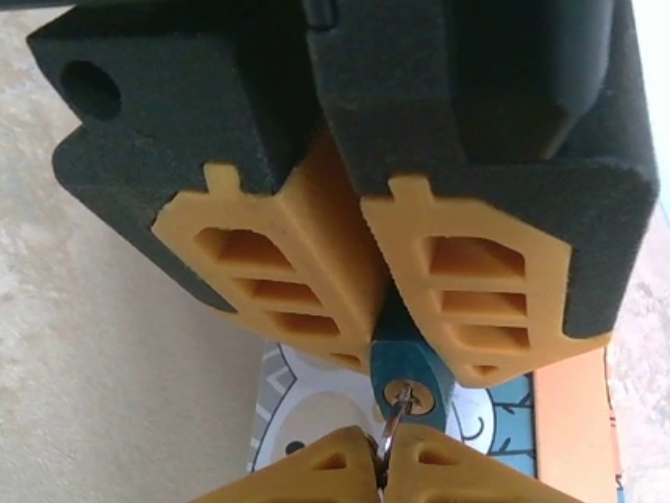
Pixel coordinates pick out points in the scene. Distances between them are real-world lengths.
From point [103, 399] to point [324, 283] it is 5.6 in.
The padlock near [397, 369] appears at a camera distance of 3.6 in.
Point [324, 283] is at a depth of 3.0 in.
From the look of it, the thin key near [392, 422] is 3.6 in from the camera.
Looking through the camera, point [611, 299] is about 2.5 in away.
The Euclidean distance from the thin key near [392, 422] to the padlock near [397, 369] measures 0.3 in.
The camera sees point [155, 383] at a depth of 8.1 in.
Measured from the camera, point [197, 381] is 8.4 in away.
